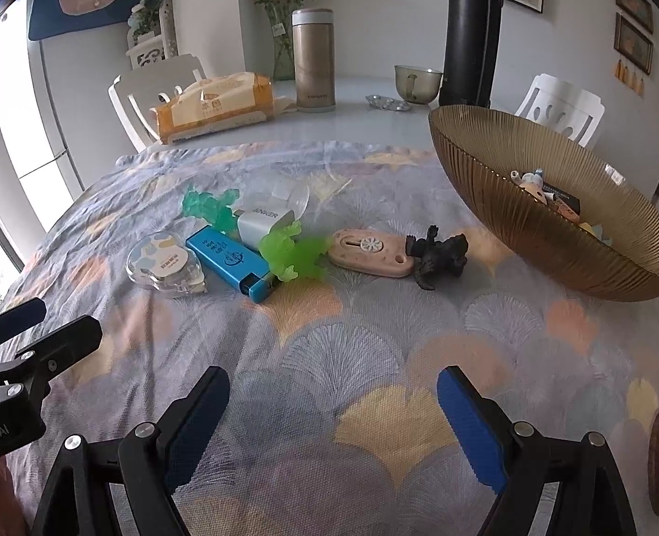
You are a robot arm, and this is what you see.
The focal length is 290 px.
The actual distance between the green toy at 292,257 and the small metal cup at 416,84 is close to 0.526m.
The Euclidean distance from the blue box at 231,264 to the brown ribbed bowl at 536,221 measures 0.174m.
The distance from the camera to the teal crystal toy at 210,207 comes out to 0.183m.
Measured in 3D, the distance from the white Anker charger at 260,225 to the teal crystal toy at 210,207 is 0.044m.
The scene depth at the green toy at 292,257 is 0.157m.
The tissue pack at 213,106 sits 0.370m from the camera.
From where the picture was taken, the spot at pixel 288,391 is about 0.124m away.
